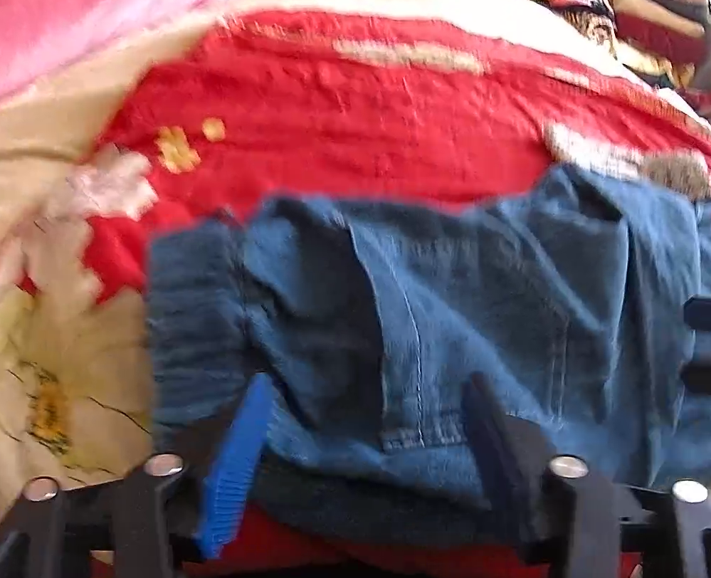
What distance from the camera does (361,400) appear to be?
14.0cm

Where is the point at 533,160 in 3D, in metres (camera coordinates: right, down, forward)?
(0.151, -0.109, 0.339)

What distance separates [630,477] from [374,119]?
30.7cm

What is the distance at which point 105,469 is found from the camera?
139 millimetres

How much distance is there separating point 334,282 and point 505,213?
0.129m

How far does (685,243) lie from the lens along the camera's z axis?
0.244 m

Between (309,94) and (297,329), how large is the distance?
0.888 ft

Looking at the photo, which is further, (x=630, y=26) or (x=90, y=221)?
(x=630, y=26)

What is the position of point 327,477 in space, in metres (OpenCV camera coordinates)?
(-0.009, 0.061, 0.132)

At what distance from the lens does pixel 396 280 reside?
16.4 cm

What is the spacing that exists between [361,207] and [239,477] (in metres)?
0.158

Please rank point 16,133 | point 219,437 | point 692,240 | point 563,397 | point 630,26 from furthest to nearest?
point 630,26
point 16,133
point 692,240
point 563,397
point 219,437

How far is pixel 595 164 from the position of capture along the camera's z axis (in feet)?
1.093

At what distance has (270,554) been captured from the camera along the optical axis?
0.141 meters

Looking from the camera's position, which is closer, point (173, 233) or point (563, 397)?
point (173, 233)

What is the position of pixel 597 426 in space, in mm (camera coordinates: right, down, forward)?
(109, 63, 170)

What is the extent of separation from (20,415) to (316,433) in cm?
13.9

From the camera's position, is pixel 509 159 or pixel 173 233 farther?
pixel 509 159

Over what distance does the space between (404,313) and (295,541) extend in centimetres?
9.6

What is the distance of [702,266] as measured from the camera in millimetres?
264

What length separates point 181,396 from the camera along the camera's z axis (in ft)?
0.432

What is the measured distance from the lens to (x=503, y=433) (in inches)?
3.37

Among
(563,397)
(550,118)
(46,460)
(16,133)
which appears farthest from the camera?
(550,118)
